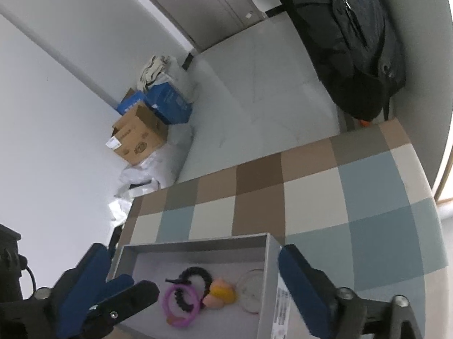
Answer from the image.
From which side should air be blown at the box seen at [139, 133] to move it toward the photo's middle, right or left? left
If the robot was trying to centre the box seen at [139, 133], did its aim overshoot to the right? yes
